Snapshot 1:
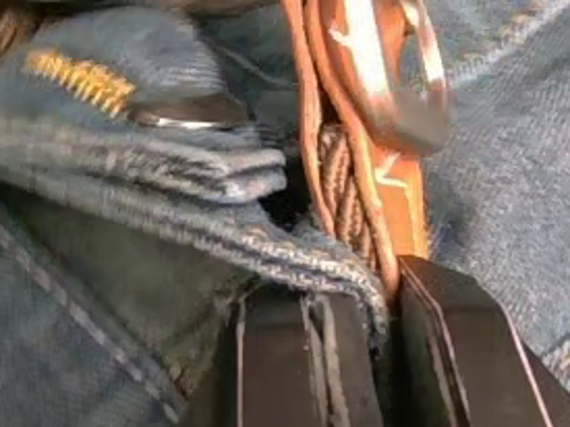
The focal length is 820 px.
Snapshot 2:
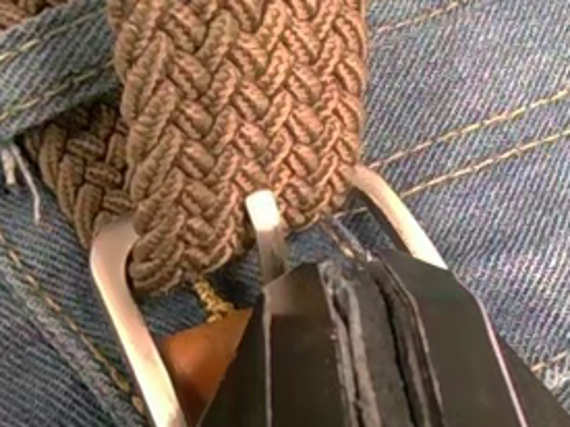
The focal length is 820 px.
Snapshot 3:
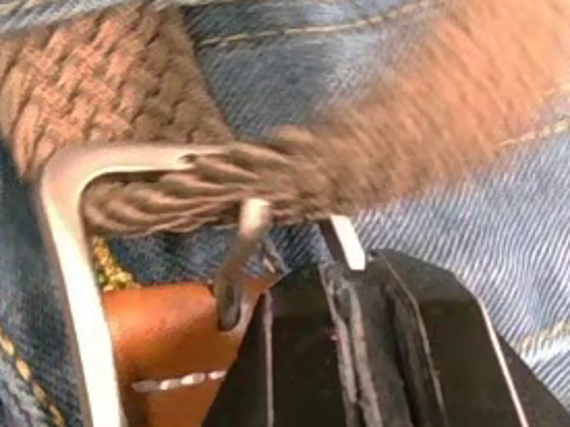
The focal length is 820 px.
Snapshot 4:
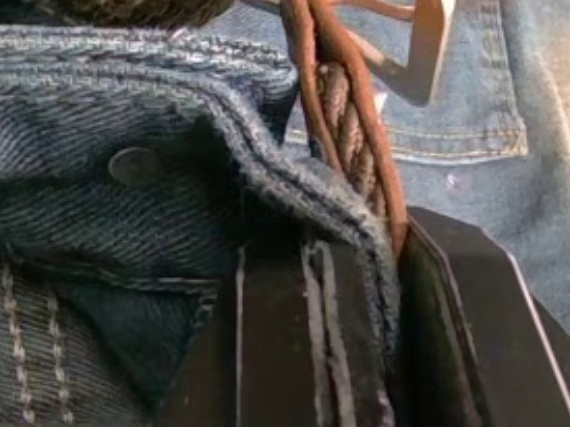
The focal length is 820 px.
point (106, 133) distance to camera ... 79mm
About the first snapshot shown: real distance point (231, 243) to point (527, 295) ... 63mm
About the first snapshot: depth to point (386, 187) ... 94mm
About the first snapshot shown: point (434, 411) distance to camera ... 70mm
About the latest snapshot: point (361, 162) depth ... 80mm
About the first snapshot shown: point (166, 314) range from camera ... 115mm
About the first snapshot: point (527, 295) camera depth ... 127mm
